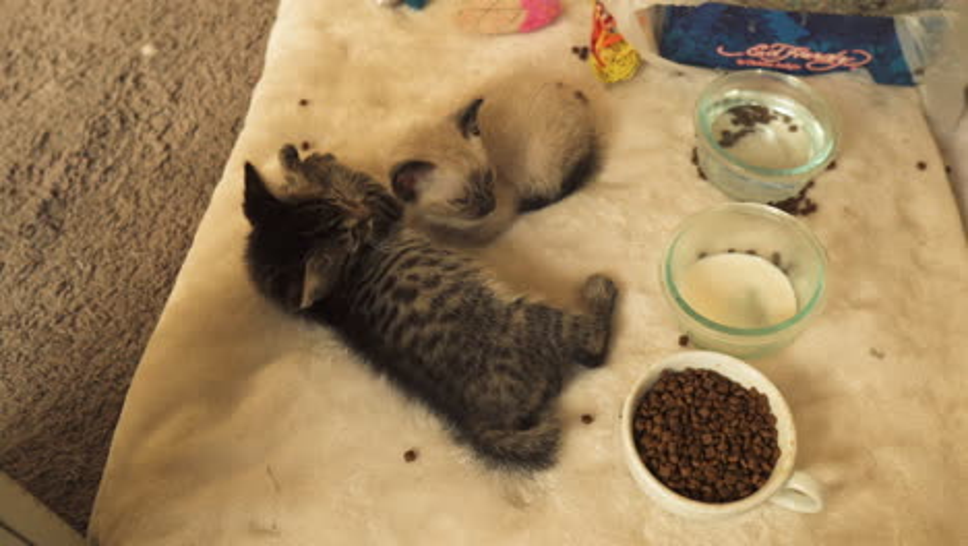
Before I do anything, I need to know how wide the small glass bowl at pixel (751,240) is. 0.099 m.
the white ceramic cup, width 0.087 m.
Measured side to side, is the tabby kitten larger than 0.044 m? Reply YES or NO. YES.
